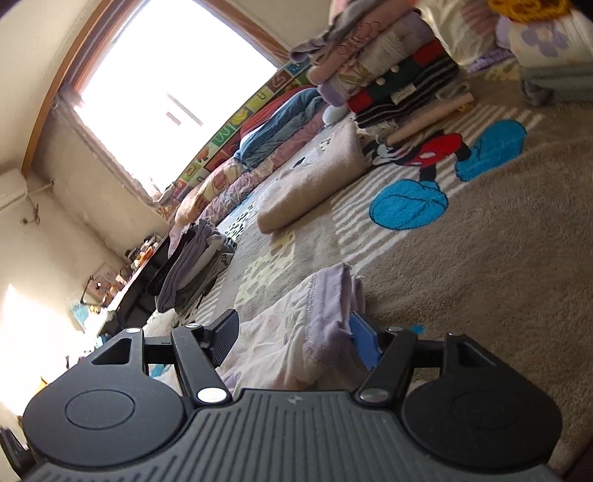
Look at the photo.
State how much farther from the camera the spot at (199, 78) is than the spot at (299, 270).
1.252 meters, approximately.

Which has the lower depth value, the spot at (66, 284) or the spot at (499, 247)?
Looks like the spot at (499, 247).

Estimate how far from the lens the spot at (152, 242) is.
Maybe 2.033 meters.

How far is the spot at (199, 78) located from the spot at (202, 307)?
Looks like 1.774 meters.

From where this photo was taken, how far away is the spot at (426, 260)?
I'd estimate 0.209 meters.

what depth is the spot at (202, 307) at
Estimated at 0.596 meters.

